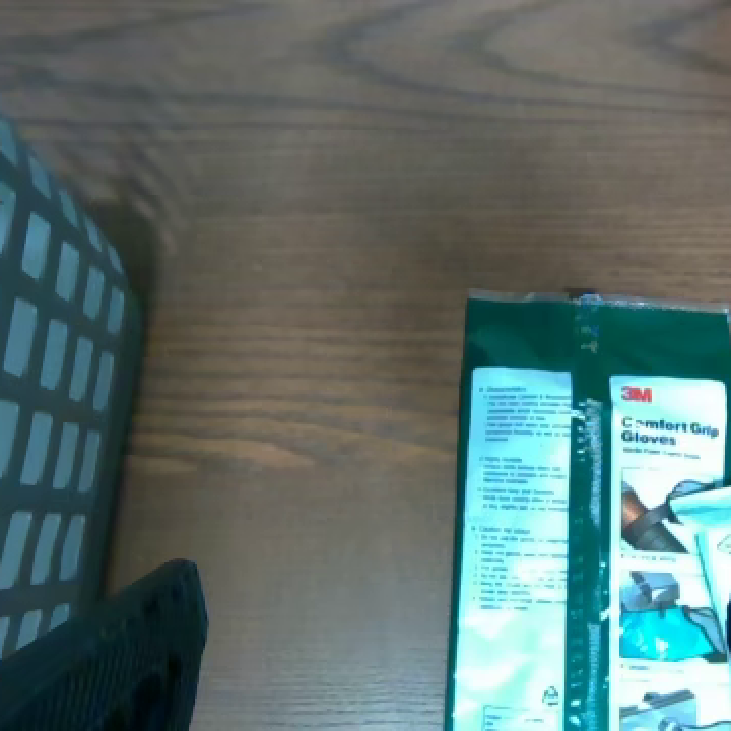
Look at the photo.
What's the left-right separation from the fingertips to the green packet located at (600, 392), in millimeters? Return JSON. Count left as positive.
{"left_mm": -70}

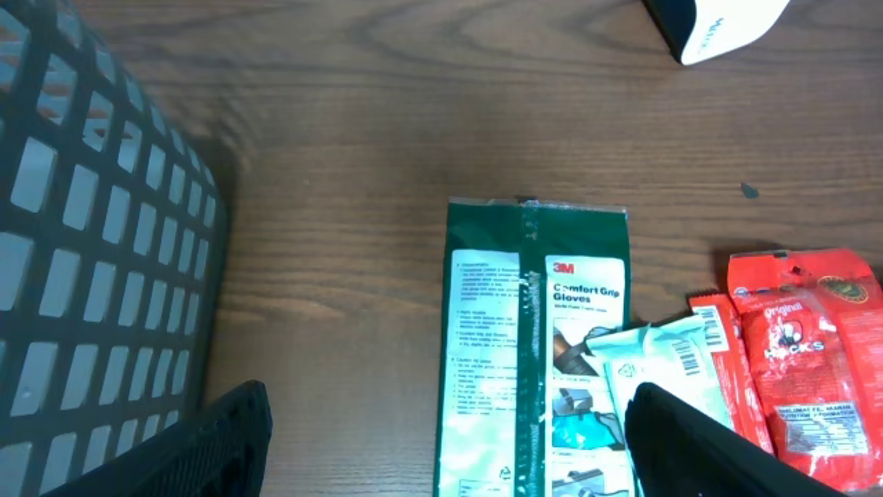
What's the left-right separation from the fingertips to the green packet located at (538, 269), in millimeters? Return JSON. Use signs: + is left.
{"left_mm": -70}

